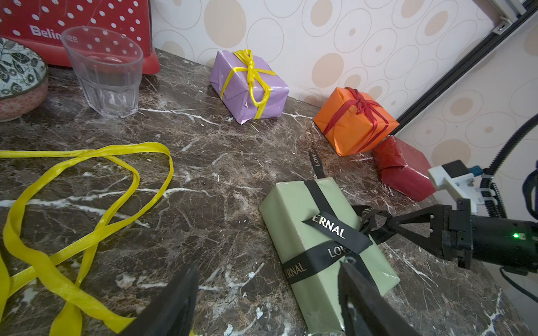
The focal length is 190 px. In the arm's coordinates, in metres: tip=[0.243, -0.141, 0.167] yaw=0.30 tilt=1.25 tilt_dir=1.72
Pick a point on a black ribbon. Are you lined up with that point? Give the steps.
Black ribbon: pixel (334, 232)
Going straight down, the gripper lands at: (203, 316)
Offset right in the image ≈ 0.138 m
Offset up in the image ≈ 0.084 m
Image right, in the arm's axes = (cos(yaw), sin(yaw)) = (cos(0.30), sin(0.30)) = (0.955, 0.296)
Image up, in the arm's axes = (-sin(yaw), cos(yaw)) = (-0.296, 0.955)
Move = offset right × image right + offset up × image up = 0.138 × (0.955, 0.296) + 0.084 × (-0.296, 0.955) = (0.107, 0.121) m
New position = tip + move = (0.243, -0.141) + (0.107, 0.121) = (0.350, -0.020) m
Length of the move = √(0.107² + 0.121²) = 0.162 m
Lined up (within 0.02 m)? 0.162 ≥ 0.02, so no
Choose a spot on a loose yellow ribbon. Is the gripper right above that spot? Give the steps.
Loose yellow ribbon: pixel (49, 269)
Going straight down, the gripper lands at: (203, 316)
Offset right in the image ≈ -0.142 m
Offset up in the image ≈ 0.023 m
Image right, in the arm's axes = (cos(yaw), sin(yaw)) = (cos(0.30), sin(0.30)) = (0.955, 0.296)
Image up, in the arm's axes = (-sin(yaw), cos(yaw)) = (-0.296, 0.955)
Move = offset right × image right + offset up × image up = -0.142 × (0.955, 0.296) + 0.023 × (-0.296, 0.955) = (-0.142, -0.020) m
New position = tip + move = (0.243, -0.141) + (-0.142, -0.020) = (0.101, -0.161) m
Length of the move = √((-0.142)² + (-0.020)²) = 0.143 m
Lined up (within 0.02 m)? 0.143 ≥ 0.02, so no
